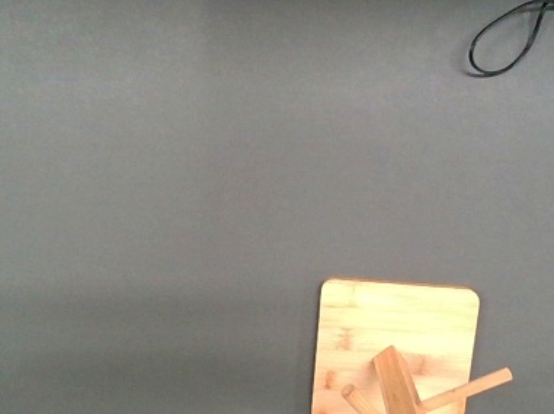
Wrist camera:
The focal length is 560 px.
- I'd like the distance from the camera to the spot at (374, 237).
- The depth of the spot at (374, 237) is 56.1 cm.
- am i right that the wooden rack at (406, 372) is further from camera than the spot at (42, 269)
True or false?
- False
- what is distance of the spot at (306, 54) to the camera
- From the lens, the spot at (306, 54) is about 54.8 cm away.
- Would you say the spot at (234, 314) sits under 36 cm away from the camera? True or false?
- False
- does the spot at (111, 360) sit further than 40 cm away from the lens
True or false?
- True
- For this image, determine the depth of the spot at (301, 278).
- The z-distance from the camera to the spot at (301, 278) is 57.0 cm.
